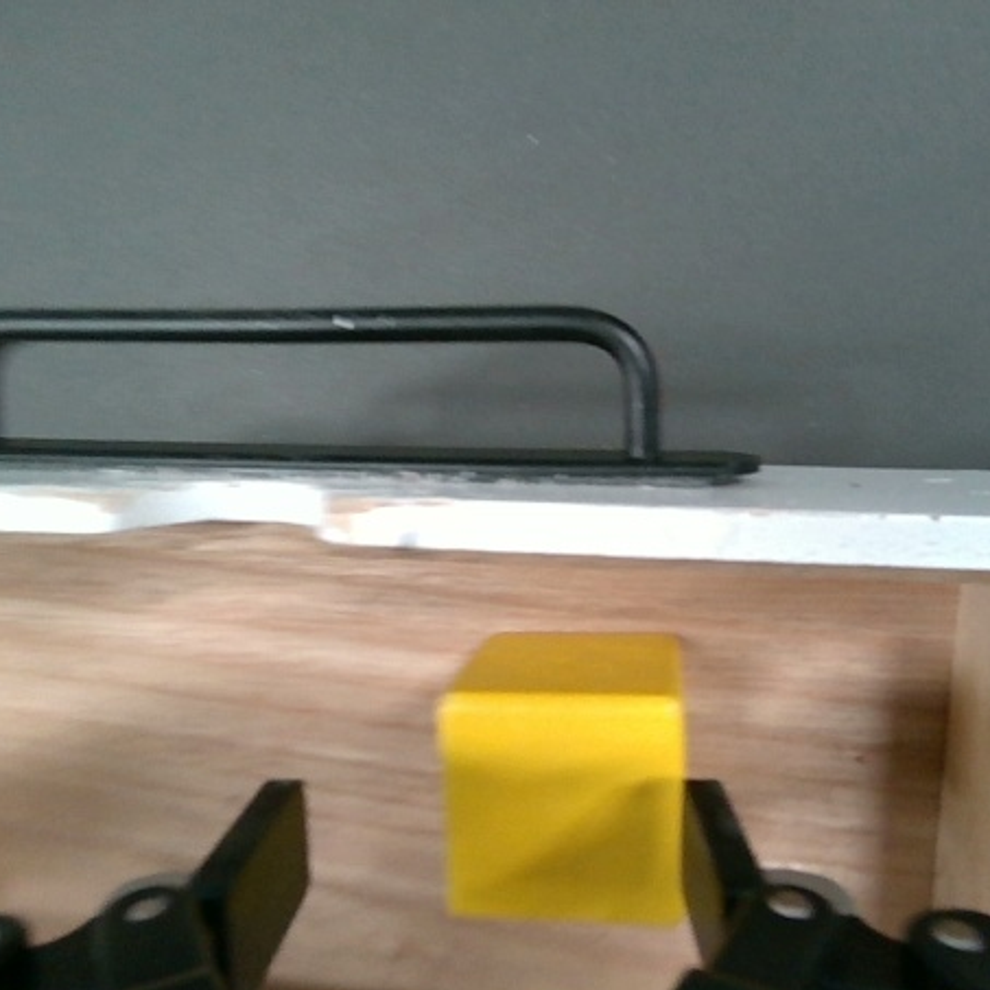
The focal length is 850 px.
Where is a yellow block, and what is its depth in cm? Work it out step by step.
Position in the image: (560, 726)
Opposite edges: (446, 779), (682, 779)
Size in pixels = 682 - 446 = 236 px
Actual size: about 4.5 cm
Distance = focal length * actual size / size in pixels = 850 * 4.5 / 236 = 16.2 cm
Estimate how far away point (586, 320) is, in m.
0.169
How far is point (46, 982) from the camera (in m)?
0.106
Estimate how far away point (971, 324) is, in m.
0.297
